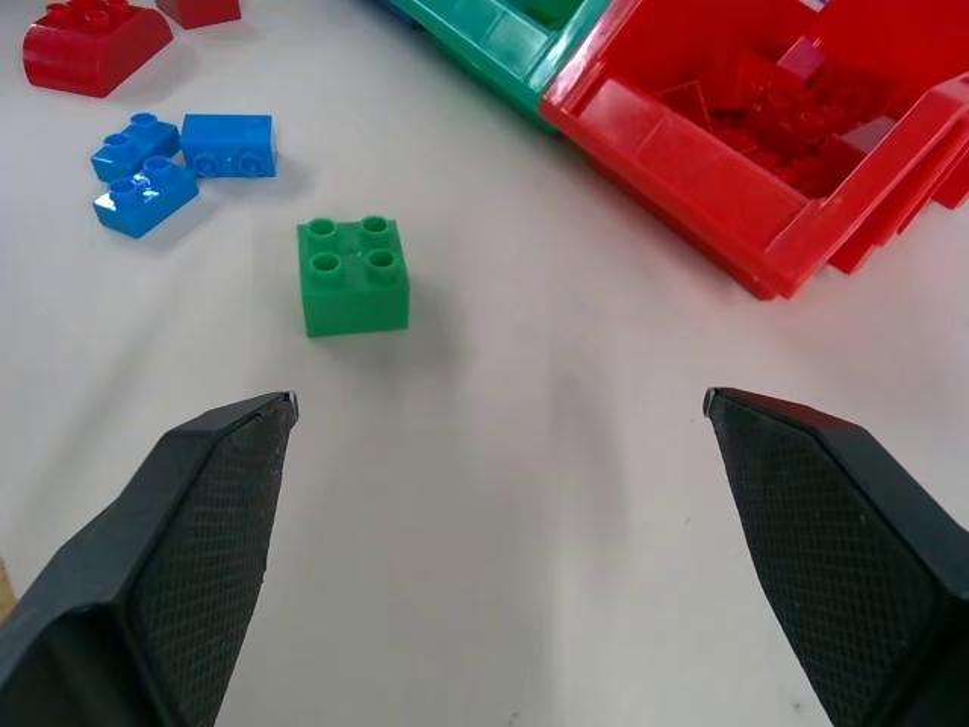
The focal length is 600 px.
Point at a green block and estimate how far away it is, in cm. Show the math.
Position in the image: (352, 273)
Edges: (349, 222), (358, 332)
Apparent size = √((358 − 349)² + (332 − 222)²) = 110 px
Physical size ≈ 3.5 cm
Depth = focal length × physical size ÷ apparent size = 600 × 3.5 ÷ 110 = 19.1 cm
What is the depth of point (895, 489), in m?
0.07
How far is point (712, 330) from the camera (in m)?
0.20
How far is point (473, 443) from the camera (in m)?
0.17
